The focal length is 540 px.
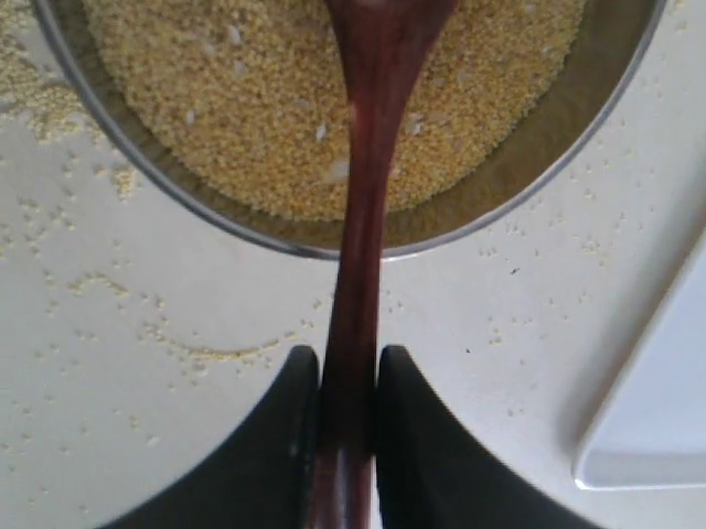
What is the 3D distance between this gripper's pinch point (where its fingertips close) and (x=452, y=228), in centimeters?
4.9

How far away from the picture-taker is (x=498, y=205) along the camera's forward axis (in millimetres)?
145

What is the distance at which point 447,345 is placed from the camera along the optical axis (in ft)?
0.815

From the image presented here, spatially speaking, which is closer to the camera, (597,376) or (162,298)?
(162,298)

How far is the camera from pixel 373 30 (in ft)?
0.351

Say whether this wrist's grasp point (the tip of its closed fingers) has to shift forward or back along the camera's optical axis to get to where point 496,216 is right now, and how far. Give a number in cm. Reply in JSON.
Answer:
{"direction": "forward", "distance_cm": 2.3}

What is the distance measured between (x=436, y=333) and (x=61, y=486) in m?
0.161

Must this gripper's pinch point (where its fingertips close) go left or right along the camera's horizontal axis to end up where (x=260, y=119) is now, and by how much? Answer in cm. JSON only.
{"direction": "left", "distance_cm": 2.0}

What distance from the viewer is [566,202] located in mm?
236

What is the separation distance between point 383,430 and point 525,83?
0.100 metres

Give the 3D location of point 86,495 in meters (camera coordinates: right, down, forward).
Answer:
(-0.103, 0.099, 0.214)

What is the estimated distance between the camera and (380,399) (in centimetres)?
10.2

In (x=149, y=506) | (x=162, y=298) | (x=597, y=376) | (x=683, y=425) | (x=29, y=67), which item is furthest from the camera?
(x=683, y=425)

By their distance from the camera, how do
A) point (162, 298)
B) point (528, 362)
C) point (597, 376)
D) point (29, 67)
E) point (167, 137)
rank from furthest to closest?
1. point (597, 376)
2. point (528, 362)
3. point (162, 298)
4. point (29, 67)
5. point (167, 137)

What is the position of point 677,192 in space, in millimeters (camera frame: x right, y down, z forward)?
(154, -23, 258)

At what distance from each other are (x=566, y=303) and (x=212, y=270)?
170 mm

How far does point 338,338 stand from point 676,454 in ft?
1.176

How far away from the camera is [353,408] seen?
0.332ft

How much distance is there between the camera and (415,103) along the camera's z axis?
0.141 metres

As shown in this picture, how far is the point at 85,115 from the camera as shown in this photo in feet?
0.516

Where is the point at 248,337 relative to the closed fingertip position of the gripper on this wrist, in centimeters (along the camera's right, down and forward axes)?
(-3.9, 0.5, 8.9)

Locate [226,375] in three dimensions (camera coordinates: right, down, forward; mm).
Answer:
(-48, 52, 213)

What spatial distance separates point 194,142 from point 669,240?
0.801ft

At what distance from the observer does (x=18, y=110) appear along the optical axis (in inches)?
5.96

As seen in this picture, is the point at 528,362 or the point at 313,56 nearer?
the point at 313,56

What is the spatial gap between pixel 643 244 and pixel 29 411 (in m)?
0.270
